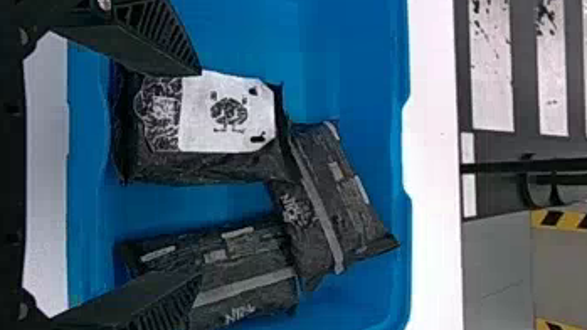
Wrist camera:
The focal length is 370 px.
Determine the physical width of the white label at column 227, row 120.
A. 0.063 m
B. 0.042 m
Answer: A
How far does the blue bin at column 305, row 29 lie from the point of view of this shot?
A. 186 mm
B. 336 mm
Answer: B
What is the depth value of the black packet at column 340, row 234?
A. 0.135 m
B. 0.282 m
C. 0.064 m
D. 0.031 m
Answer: B
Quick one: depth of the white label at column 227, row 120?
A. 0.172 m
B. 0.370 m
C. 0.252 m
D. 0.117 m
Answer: C
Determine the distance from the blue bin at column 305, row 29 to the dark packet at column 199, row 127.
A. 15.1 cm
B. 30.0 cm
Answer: A
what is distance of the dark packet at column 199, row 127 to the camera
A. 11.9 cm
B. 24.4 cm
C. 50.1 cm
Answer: B
